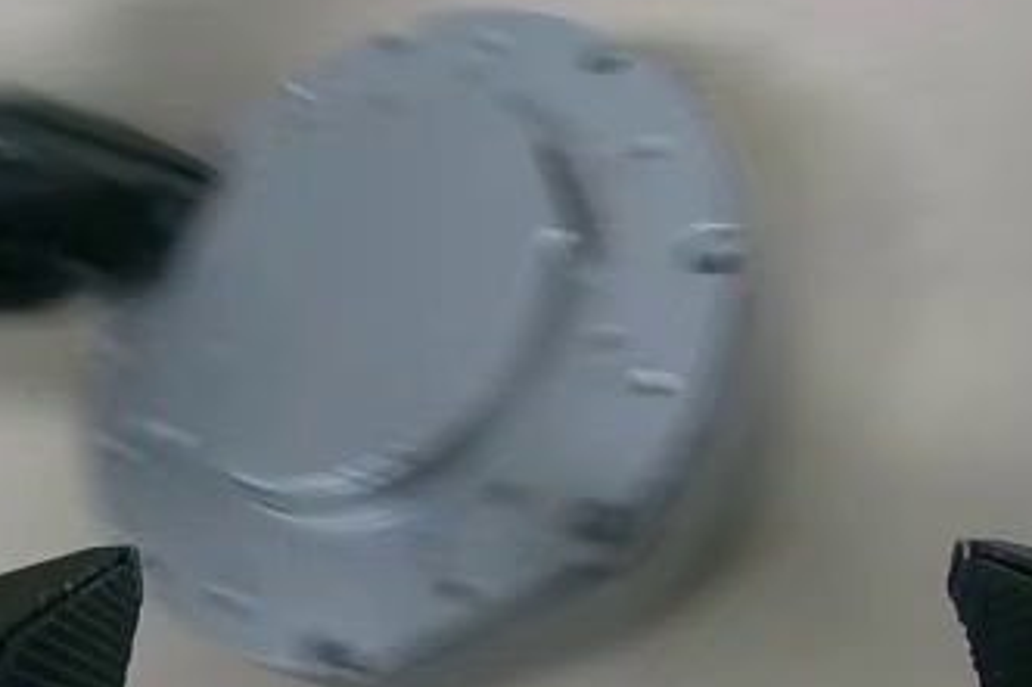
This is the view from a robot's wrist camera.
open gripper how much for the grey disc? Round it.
4 in.
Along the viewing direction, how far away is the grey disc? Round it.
6 in.
